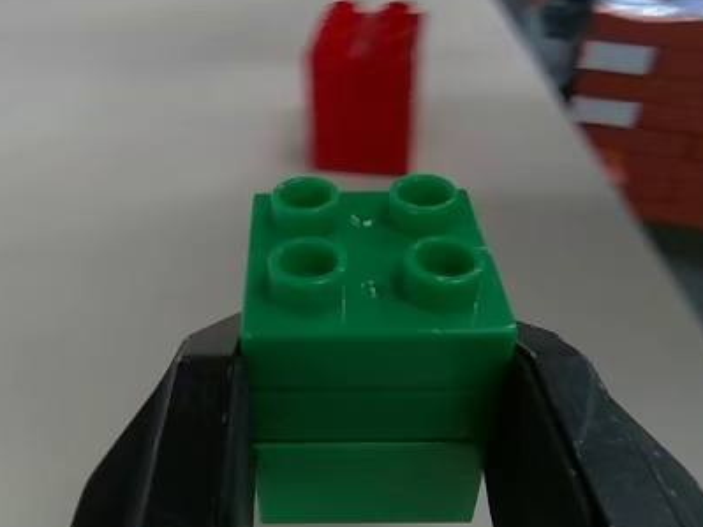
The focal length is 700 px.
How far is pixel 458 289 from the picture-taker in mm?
80

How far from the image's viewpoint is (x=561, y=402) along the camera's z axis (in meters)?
0.073

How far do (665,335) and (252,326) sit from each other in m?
0.117

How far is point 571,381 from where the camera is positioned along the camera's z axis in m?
0.076

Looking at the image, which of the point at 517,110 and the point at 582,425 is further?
the point at 517,110

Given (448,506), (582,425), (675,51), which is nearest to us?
(582,425)

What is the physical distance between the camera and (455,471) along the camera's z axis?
0.302 feet

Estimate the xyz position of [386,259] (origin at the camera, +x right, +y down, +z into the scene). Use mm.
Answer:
(4, 0, 90)

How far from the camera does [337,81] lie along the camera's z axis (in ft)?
0.642

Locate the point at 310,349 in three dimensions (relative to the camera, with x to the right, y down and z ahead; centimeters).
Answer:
(-0.5, 1.0, 8.0)

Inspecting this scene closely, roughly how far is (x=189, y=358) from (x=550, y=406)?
0.132ft

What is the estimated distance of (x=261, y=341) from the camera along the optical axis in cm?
8.0

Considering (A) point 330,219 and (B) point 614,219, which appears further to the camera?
(B) point 614,219

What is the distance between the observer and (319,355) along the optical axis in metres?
0.081

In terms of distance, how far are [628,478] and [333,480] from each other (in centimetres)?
4.0

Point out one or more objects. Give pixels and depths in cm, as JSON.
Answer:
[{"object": "green cube", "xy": [376, 316], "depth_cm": 8.2}, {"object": "red cube", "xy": [362, 85], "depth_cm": 19.6}]

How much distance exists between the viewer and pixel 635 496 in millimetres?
64

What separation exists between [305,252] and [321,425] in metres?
0.022
